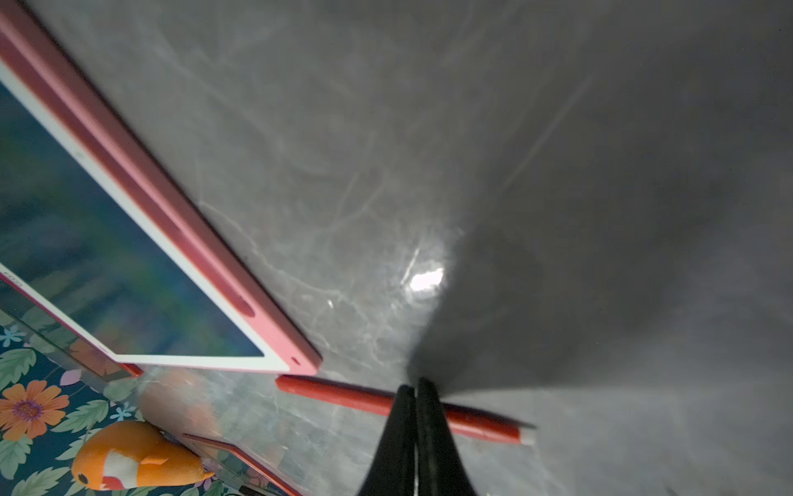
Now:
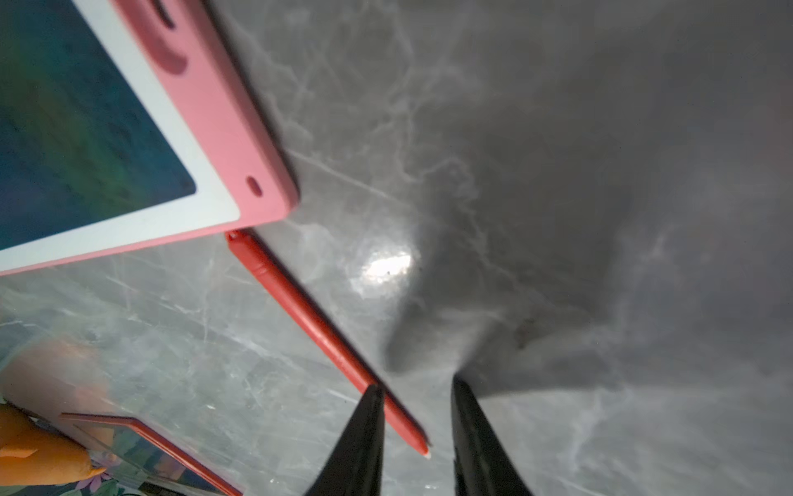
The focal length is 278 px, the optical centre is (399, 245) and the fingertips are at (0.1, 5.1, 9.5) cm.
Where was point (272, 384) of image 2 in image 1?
[324, 442]
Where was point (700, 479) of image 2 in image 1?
out of view
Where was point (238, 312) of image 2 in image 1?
[296, 402]
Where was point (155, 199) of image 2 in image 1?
[241, 354]
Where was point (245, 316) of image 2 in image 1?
[301, 405]
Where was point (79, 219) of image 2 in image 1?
[197, 352]
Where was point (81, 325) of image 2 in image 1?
[197, 390]
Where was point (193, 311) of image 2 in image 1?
[268, 396]
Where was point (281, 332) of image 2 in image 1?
[325, 416]
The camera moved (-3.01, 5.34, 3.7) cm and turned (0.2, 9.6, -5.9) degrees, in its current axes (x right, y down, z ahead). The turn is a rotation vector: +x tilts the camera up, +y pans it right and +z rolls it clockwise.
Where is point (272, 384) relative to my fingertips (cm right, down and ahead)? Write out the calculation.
Same point in image 1: (324, 442)
Lens distortion: small, but non-square pixels can throw off triangulation
Depth: about 14.2 cm
Right of the camera: about -6.5 cm
Down from the camera: about 6.6 cm
Offset = (right, down, depth) - fingertips = (-6.5, 6.6, 14.2) - (0.1, 5.1, 9.5) = (-6.6, 1.5, 4.7) cm
Would the fingertips close on that exact spot? no
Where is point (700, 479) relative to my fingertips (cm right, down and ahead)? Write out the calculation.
Same point in image 1: out of view, so can't triangulate
Depth: about 9.2 cm
Right of the camera: about 9.9 cm
Down from the camera: about 7.3 cm
Offset = (right, down, depth) - fingertips = (9.9, 7.3, 9.2) - (0.1, 5.1, 9.5) = (9.8, 2.2, -0.3) cm
Would the fingertips close on that exact spot? no
